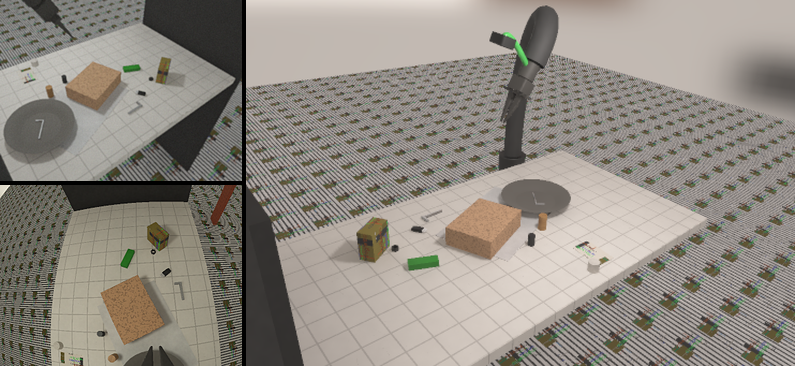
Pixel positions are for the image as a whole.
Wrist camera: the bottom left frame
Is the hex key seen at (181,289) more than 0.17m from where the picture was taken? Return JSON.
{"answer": true}
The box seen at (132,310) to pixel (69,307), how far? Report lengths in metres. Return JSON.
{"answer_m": 0.227}
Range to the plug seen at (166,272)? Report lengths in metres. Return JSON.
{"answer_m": 0.452}
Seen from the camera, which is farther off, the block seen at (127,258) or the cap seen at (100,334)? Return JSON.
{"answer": "block"}
